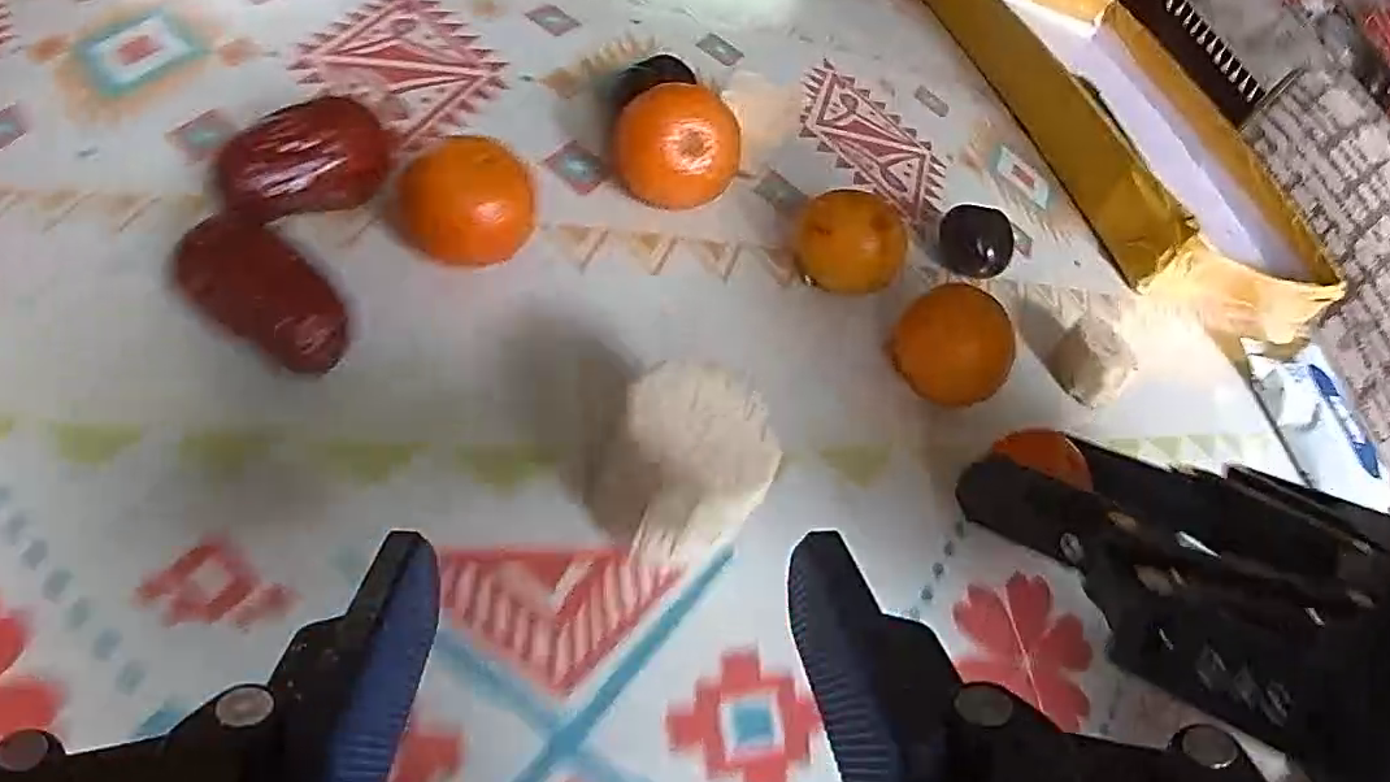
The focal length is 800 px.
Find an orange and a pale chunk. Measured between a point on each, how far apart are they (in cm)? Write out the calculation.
Orange: pixel (1041, 455), depth ≈ 18.7 cm
Pale chunk: pixel (690, 464), depth ≈ 14.8 cm
Offset in the image plane ≈ 9.8 cm
Depth offset = 18.7 − 14.8 = 3.9 cm
Straight-line distance = √(offset in the image plane² + depth offset²) = √(9.8² + 3.9²) = 10.5 cm
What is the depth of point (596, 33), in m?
0.30
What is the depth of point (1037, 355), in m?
0.26
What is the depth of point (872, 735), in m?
0.08
